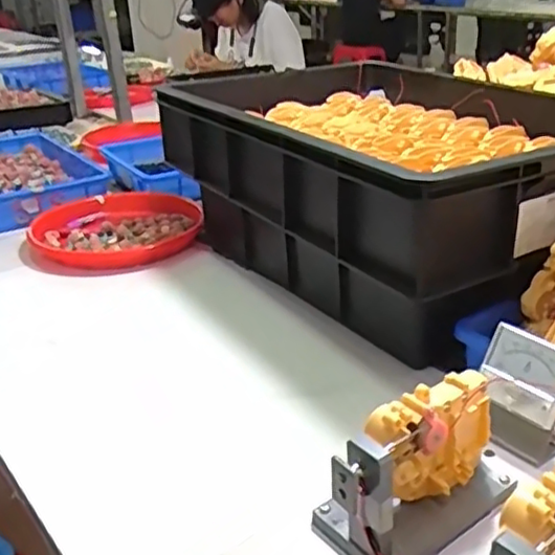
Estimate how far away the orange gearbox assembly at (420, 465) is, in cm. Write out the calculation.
Opposite edges: (366, 434), (487, 377)
True span: about 8.2 cm
Span in pixels = sqrt((487 - 366)^2 + (434 - 377)^2) = 134 px
Focal length: about 690 px
Distance from the camera = focal length * true span / span in pixels = 690 * 8.2 / 134 = 42.2 cm
